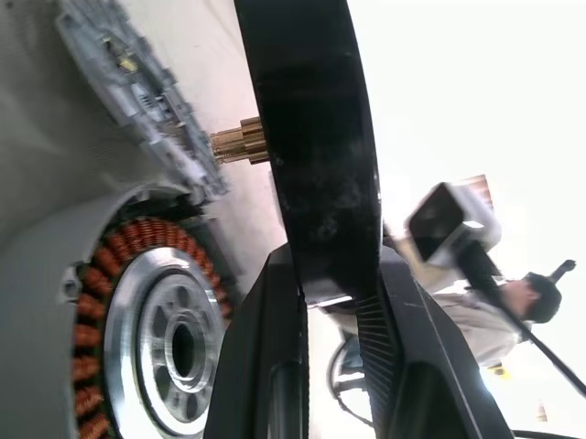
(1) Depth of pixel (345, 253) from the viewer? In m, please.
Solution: about 0.067 m
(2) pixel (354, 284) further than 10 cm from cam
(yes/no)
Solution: no
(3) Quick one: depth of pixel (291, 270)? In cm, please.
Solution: about 7.9 cm
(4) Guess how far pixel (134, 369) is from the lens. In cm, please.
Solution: about 9.9 cm
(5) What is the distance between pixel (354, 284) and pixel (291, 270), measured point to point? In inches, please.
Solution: about 0.6 in
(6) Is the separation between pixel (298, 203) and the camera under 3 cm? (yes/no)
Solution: no
